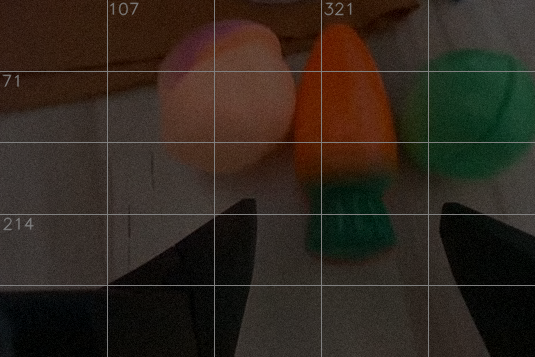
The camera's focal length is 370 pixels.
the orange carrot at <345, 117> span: 9.0 centimeters
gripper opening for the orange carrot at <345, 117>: 3.6 centimeters
